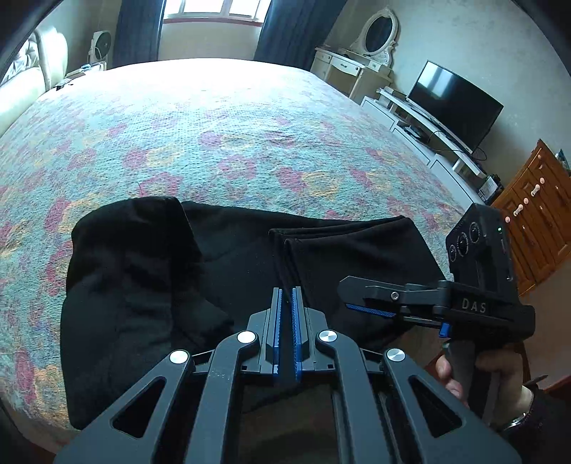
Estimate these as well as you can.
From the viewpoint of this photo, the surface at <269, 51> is 210 cm away.
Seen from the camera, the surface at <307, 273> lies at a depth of 22 cm.
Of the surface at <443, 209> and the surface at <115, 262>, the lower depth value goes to the surface at <115, 262>.
